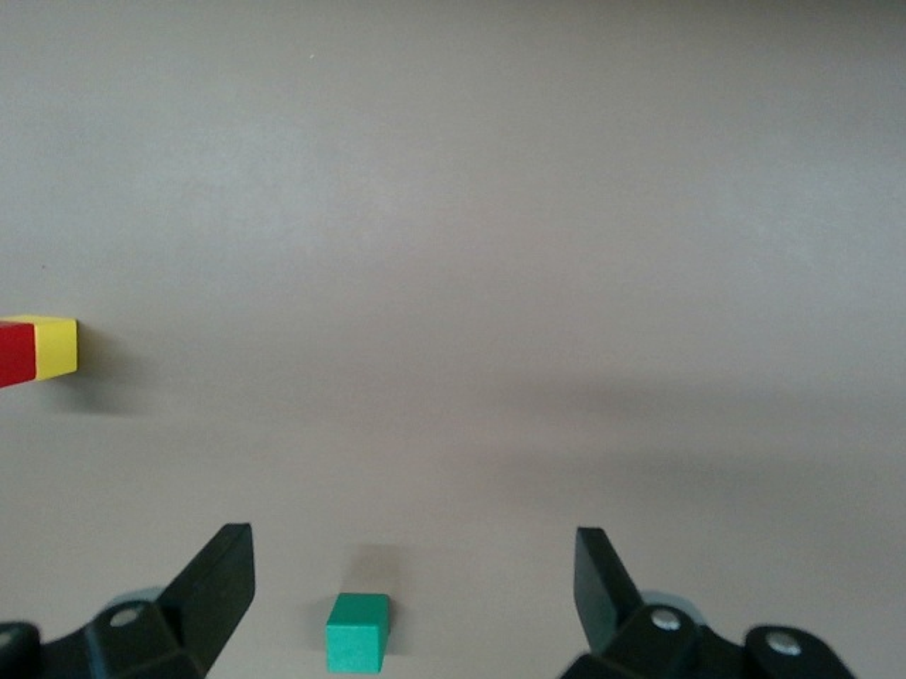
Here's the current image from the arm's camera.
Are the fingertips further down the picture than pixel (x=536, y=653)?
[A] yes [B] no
[B]
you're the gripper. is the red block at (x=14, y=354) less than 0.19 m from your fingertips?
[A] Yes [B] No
[B]
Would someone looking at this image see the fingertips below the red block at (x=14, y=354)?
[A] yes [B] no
[A]
